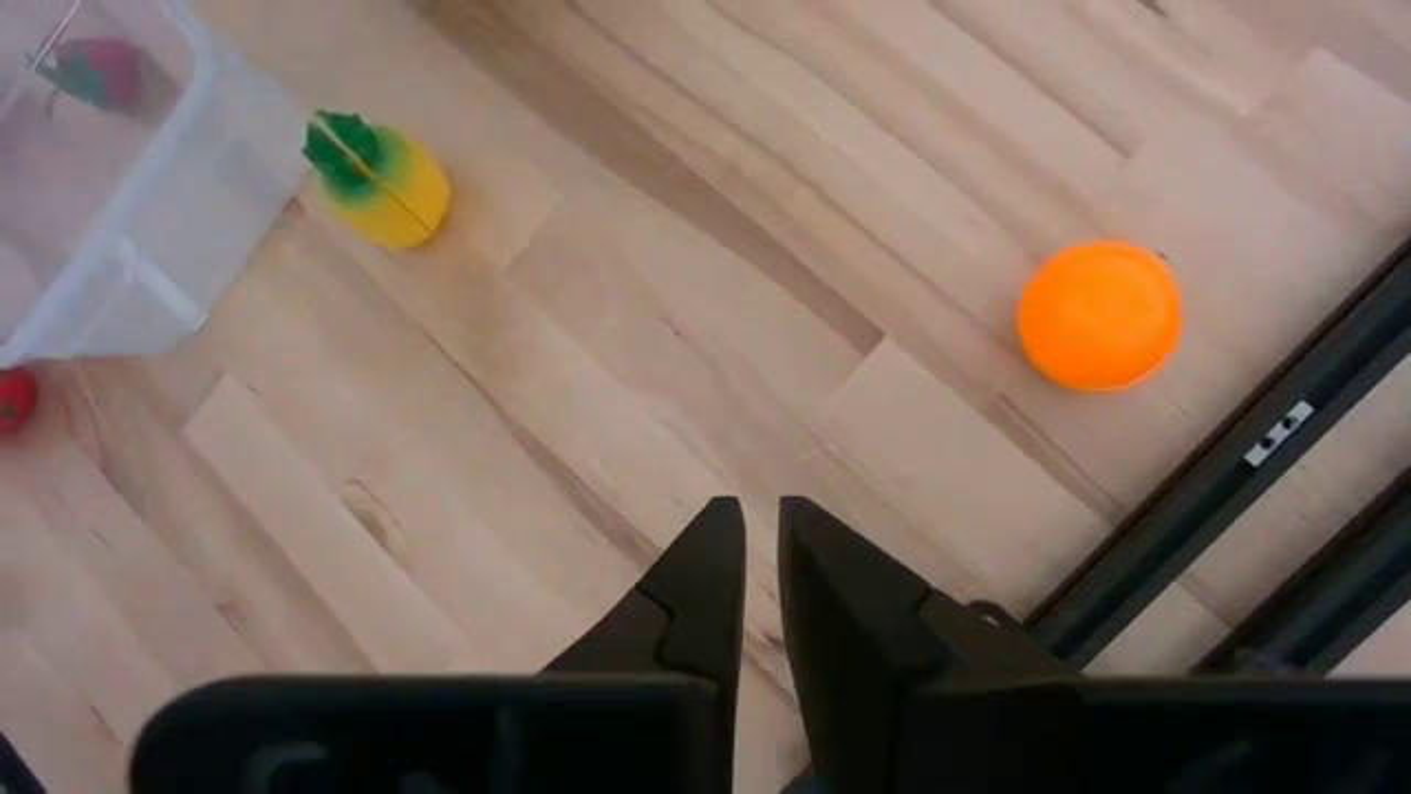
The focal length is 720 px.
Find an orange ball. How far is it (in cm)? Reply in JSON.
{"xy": [1099, 305], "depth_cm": 24.7}
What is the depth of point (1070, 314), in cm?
25.2
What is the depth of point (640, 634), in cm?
6.4
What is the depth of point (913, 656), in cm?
6.2
